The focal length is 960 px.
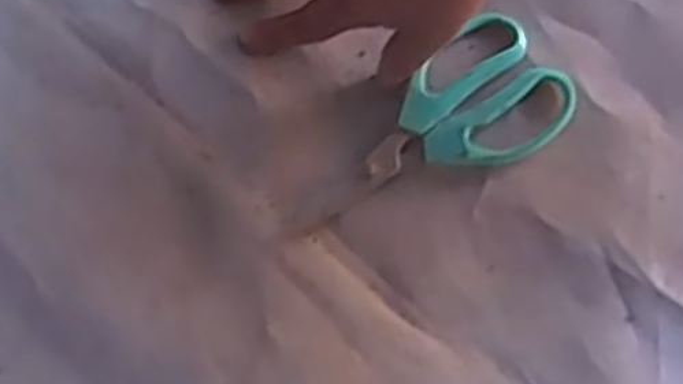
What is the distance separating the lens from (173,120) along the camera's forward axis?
0.56 metres

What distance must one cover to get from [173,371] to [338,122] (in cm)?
17.1

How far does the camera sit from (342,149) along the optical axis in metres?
0.56

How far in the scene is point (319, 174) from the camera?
0.55 m

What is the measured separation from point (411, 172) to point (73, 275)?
0.20 m

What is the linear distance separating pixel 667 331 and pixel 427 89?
18.9 cm

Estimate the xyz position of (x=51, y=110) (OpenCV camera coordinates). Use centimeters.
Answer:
(-17.3, -4.9, 56.3)

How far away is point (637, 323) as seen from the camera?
540 mm

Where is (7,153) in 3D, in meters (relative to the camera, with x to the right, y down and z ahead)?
(-0.196, -0.023, 0.553)

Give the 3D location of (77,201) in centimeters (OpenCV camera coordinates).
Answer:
(-15.3, 0.6, 54.7)

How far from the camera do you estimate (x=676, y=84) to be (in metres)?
0.57

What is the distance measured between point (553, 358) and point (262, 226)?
0.583ft

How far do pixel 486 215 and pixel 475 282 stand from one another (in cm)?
3.9

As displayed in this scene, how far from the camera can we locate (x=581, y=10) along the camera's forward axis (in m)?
0.59

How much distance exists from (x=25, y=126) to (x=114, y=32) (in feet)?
0.26

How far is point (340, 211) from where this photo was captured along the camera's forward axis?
0.55 meters

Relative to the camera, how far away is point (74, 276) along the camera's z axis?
1.759 ft

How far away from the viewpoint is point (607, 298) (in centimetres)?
54.4
